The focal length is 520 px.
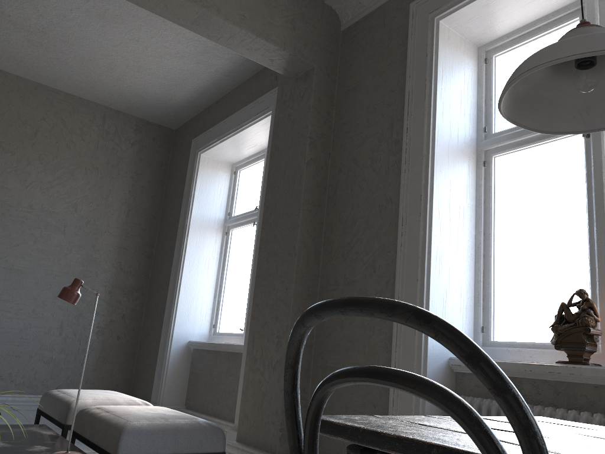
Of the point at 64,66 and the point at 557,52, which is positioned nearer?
the point at 557,52

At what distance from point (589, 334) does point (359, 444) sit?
1.63m

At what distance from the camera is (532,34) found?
2952mm

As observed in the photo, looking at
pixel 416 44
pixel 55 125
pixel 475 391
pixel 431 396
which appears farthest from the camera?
pixel 55 125

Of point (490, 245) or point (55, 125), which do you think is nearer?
point (490, 245)

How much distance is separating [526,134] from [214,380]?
3264 millimetres

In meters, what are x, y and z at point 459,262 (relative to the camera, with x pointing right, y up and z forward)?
(0.72, -0.19, 2.79)

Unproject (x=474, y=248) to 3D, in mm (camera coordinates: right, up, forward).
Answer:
(824, -119, 2893)

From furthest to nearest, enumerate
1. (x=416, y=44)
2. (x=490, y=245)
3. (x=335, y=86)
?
1. (x=335, y=86)
2. (x=416, y=44)
3. (x=490, y=245)

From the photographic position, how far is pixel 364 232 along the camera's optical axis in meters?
3.10

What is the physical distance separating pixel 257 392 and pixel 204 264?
2216 mm

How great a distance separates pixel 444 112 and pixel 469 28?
0.56m

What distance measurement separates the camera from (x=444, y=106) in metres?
2.91

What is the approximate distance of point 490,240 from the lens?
2.87m

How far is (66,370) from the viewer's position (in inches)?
201

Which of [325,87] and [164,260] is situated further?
[164,260]

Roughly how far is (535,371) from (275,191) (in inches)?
80.4

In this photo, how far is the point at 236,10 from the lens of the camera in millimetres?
3231

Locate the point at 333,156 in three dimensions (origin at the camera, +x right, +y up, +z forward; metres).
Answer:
(0.06, 0.47, 3.52)

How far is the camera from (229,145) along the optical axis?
5.06 m

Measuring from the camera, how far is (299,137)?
353 cm

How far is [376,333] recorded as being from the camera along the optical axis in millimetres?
2838

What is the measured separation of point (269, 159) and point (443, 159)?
142 centimetres
